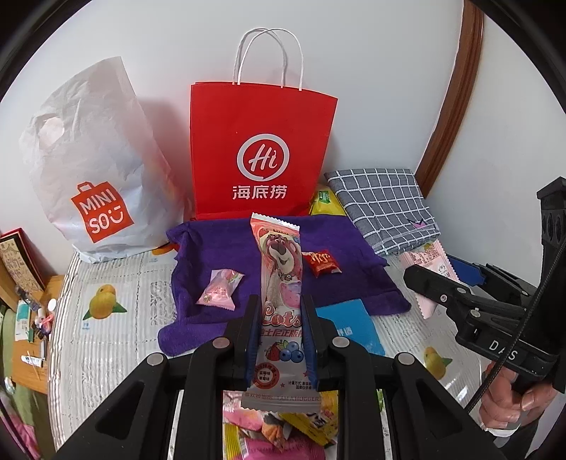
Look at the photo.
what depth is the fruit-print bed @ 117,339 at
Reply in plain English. Looks like 21.9 cm.
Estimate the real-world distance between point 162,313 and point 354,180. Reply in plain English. Best guess: 48.3 cm.
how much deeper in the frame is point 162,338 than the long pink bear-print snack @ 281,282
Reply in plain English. By about 10.8 cm.
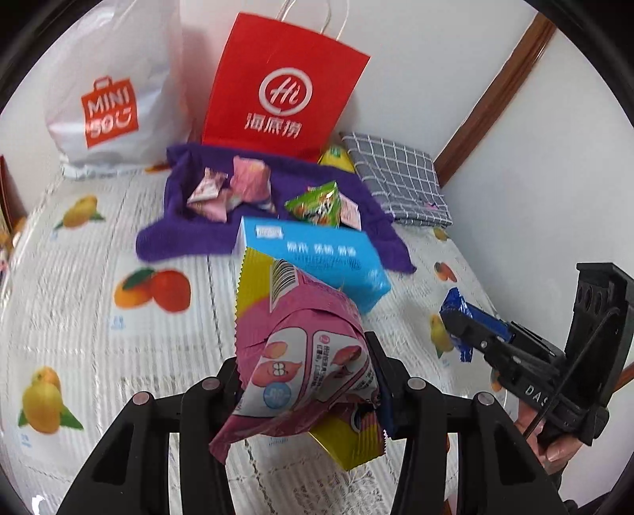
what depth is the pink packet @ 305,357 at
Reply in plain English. Looks like 6.6 cm.
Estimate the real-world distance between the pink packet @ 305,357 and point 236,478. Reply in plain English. Best guess: 16.0 cm.
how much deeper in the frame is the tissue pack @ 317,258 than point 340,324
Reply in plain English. By about 15.4 cm.
